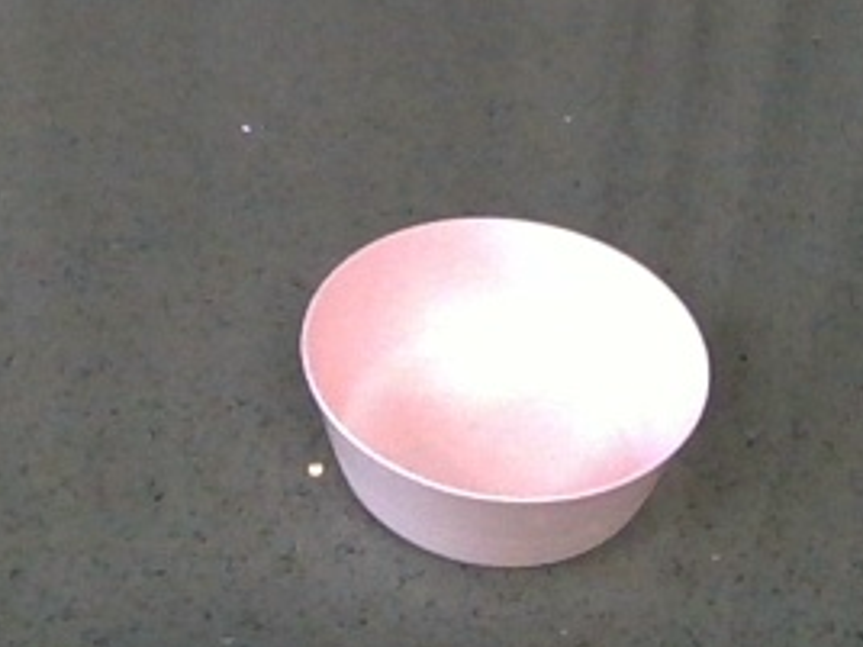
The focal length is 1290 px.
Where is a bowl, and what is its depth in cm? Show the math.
Pixel: (507, 375)
Edge pixels: (335, 270), (649, 489)
Apparent span = √((649 - 335)² + (489 - 270)²) = 383 px
Actual span ≈ 12.0 cm
Distance from the camera = focal length × actual span / apparent span = 1290 × 12.0 / 383 = 40.4 cm
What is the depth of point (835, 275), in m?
0.482
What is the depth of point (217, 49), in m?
0.631
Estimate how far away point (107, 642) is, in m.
0.351
